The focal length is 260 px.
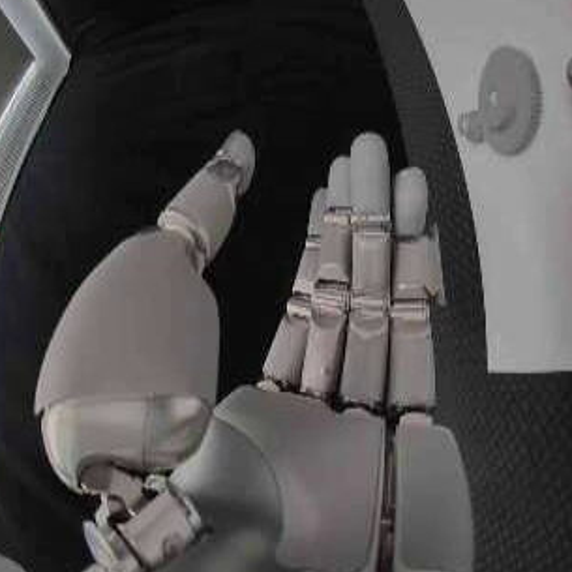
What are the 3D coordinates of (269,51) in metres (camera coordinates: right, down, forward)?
(-0.046, -0.735, 0.831)

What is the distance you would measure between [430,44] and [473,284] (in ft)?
0.660

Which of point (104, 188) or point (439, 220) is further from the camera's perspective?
point (104, 188)

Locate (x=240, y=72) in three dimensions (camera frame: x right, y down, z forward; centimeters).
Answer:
(-15.7, -65.2, 82.3)

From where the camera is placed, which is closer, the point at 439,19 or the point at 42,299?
the point at 439,19

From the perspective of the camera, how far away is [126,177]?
2.578 ft

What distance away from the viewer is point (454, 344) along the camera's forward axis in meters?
0.234

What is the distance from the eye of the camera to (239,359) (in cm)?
64.8

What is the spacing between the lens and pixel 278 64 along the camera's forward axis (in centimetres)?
81.6

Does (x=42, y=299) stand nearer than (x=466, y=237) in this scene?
No

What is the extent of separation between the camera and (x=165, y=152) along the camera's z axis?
2.591 feet

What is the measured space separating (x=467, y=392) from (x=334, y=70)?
91.8 centimetres

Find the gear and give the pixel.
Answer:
[507, 92]

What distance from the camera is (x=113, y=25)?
2.971 feet

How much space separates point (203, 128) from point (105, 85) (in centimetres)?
70.2

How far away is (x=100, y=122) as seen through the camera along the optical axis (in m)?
0.852

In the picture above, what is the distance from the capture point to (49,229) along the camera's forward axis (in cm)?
78.0

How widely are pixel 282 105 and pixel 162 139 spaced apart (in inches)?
17.88
